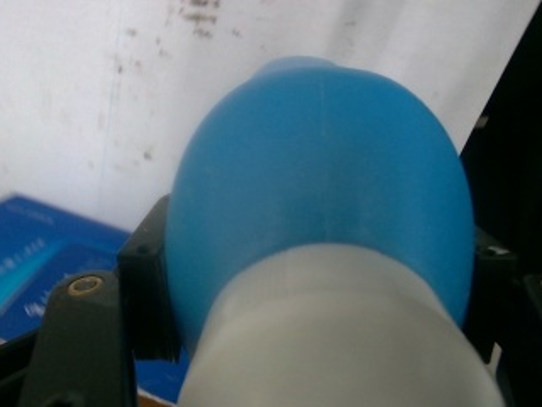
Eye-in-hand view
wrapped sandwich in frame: No.
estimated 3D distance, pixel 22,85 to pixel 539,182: 51cm.
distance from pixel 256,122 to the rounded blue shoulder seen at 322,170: 2cm.
